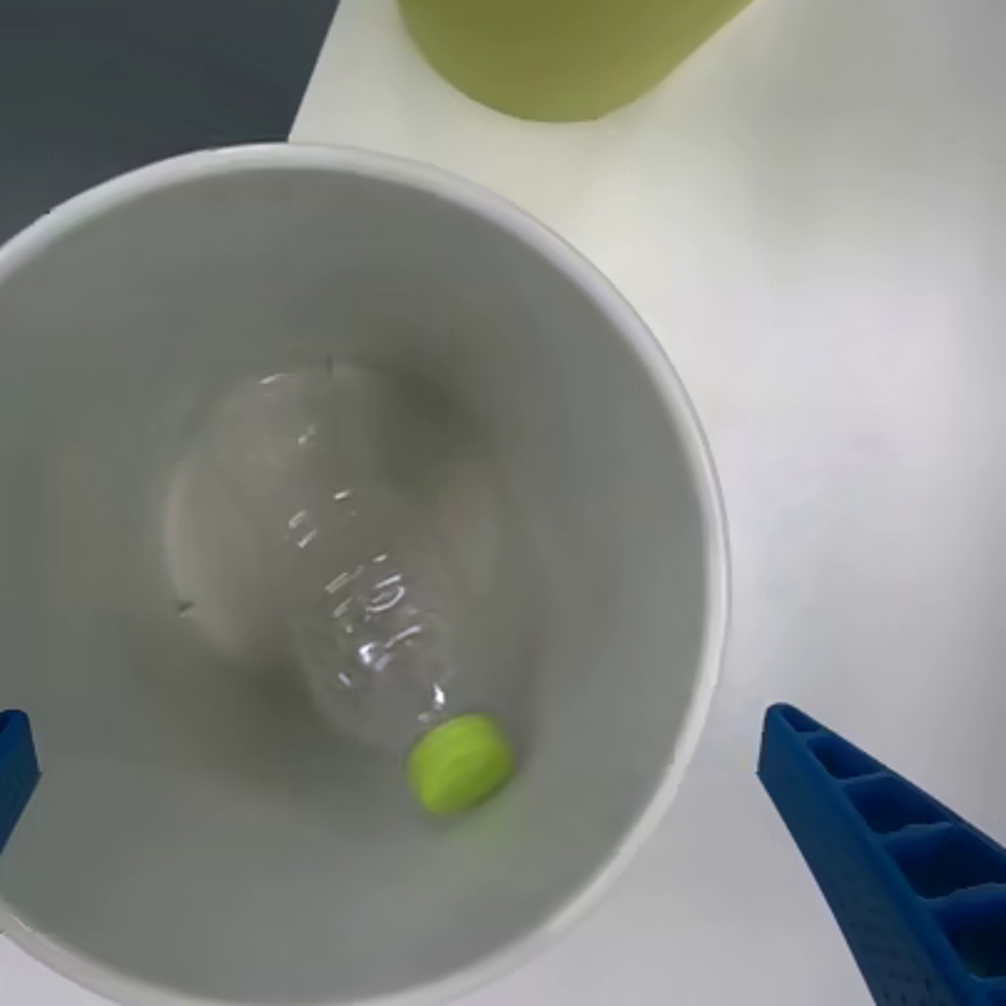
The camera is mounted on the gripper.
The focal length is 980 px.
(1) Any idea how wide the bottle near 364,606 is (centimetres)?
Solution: 8.0
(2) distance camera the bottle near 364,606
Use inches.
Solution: 17.8
